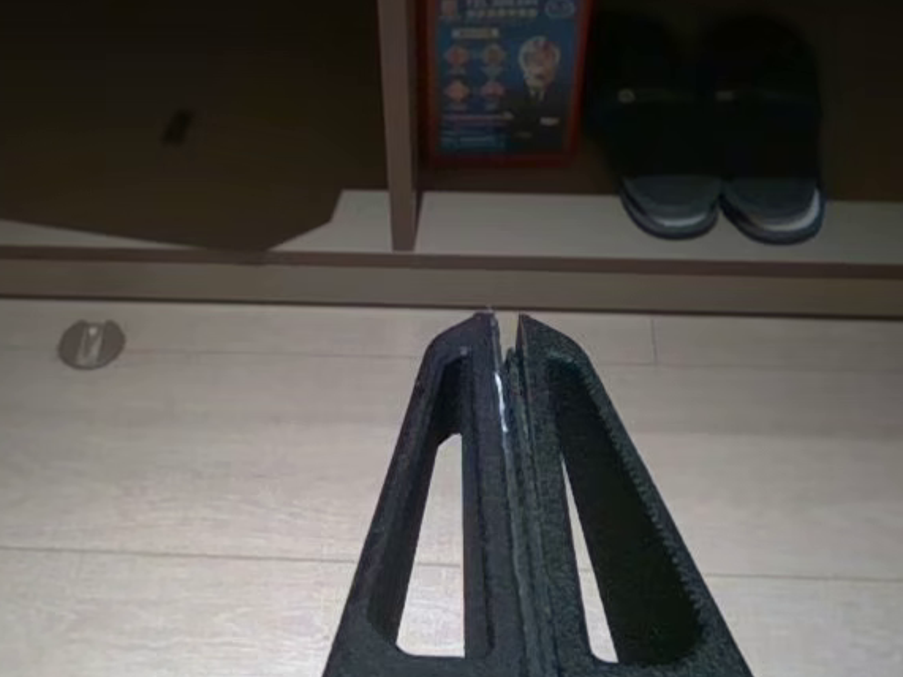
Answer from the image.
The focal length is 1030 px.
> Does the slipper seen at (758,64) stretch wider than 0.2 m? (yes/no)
no
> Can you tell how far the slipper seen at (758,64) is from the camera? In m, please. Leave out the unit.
0.943
